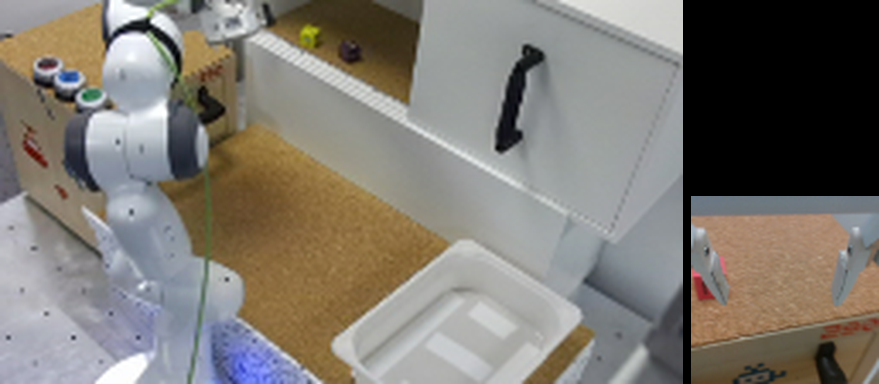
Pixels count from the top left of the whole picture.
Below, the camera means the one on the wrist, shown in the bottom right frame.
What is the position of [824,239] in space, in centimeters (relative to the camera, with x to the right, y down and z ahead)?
(6.3, -8.7, 40.3)

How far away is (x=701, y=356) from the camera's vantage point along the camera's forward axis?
0.243 metres

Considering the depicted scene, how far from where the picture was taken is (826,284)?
0.320 meters

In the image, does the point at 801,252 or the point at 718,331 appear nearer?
the point at 718,331

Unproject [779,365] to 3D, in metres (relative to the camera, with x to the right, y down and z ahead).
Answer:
(-0.010, 0.098, 0.308)

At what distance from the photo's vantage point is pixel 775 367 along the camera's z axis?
1.012 ft

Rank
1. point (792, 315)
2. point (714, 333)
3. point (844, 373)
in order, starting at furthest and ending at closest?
point (844, 373), point (792, 315), point (714, 333)

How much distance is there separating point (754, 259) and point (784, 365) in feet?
0.497

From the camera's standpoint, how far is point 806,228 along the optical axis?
1.383ft

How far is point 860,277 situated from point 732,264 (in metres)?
0.183

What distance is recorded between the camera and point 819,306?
0.946ft

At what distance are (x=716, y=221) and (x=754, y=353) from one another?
0.244m

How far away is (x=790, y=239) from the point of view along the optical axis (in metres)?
0.388

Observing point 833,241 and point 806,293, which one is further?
point 833,241

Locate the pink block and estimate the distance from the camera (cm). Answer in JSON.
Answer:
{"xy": [701, 289], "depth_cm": 26.5}

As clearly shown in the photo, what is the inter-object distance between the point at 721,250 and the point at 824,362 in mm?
214

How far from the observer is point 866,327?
0.312 m

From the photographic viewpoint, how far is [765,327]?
25.8 centimetres
